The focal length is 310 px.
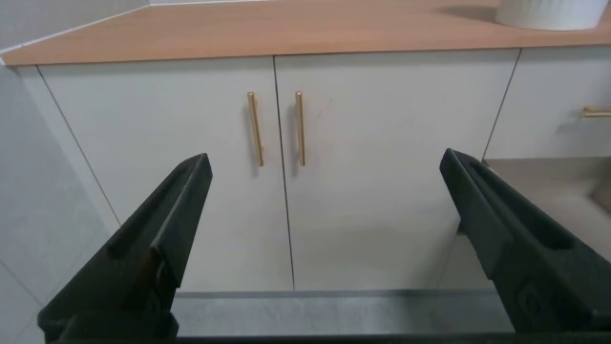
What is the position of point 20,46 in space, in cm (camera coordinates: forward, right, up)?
(53.5, -49.1, 22.4)

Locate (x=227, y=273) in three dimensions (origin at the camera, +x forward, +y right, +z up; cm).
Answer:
(85.9, -21.0, -27.2)

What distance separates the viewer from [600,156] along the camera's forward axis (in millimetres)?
659

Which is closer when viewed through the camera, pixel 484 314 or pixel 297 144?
pixel 297 144

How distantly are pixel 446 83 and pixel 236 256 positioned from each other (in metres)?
0.63

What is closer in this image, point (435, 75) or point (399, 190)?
point (435, 75)

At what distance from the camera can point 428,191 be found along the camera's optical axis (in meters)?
0.70

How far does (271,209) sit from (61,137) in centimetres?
43.4

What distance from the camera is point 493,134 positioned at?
610 mm

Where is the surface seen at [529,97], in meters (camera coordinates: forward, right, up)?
(0.565, 0.417, 0.142)

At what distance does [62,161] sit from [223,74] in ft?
1.23

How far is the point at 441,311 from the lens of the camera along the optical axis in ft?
3.20

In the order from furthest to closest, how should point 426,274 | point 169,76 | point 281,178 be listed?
point 426,274, point 281,178, point 169,76

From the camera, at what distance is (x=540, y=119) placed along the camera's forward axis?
0.59 meters

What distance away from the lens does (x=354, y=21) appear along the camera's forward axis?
0.66 m

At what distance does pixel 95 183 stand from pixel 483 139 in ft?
2.63

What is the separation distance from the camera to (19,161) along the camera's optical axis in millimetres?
520

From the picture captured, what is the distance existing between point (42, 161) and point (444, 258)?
94.2cm

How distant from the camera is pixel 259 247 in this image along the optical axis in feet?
2.62

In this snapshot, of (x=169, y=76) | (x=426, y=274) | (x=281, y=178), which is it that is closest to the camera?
(x=169, y=76)

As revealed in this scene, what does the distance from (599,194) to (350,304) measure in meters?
0.73

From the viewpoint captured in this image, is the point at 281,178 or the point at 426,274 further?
the point at 426,274

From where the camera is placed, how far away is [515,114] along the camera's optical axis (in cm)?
58.4
